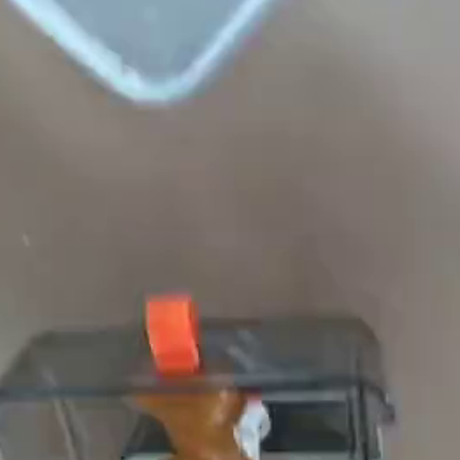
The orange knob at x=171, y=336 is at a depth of 21.0cm.
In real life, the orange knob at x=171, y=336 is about 2.7cm long.
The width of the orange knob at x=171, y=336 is 1.5cm.
